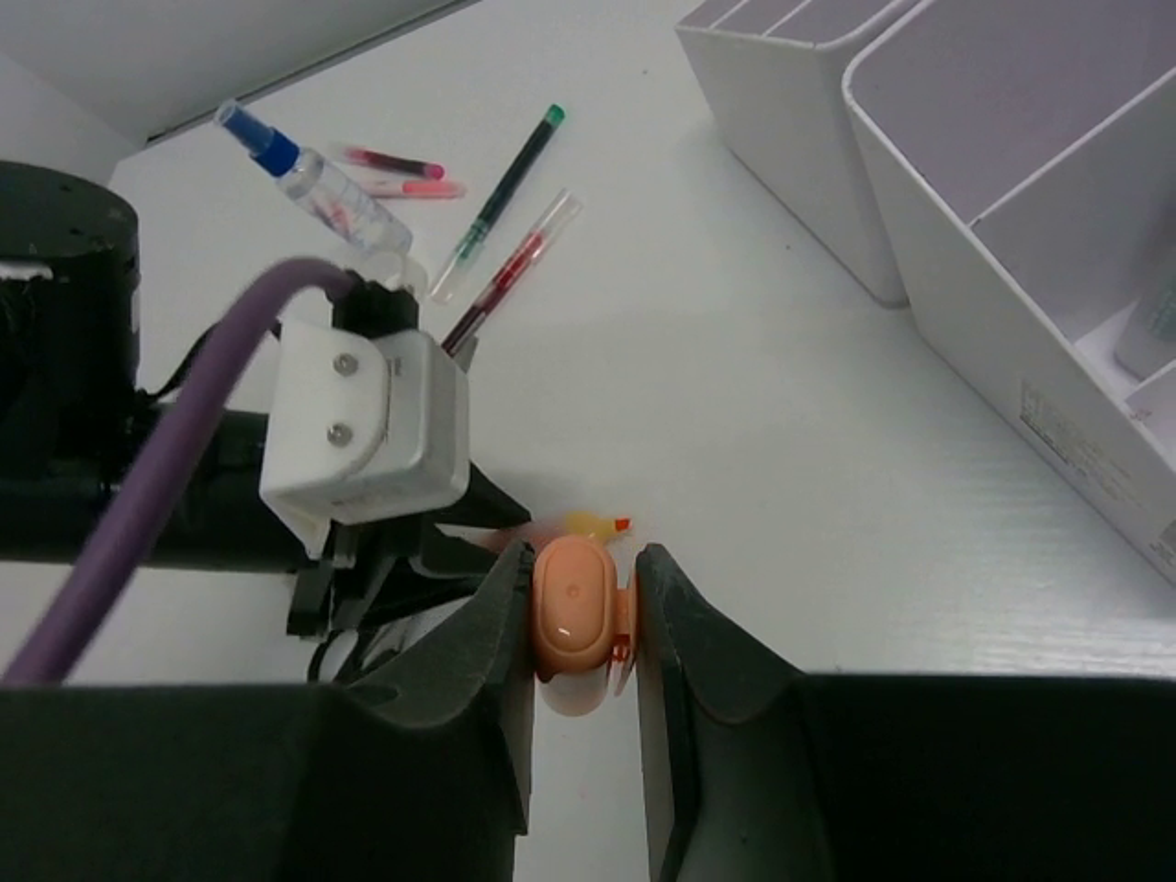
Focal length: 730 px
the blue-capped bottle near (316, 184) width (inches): 1.2
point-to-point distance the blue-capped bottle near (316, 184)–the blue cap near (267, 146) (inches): 1.3
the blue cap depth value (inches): 15.4
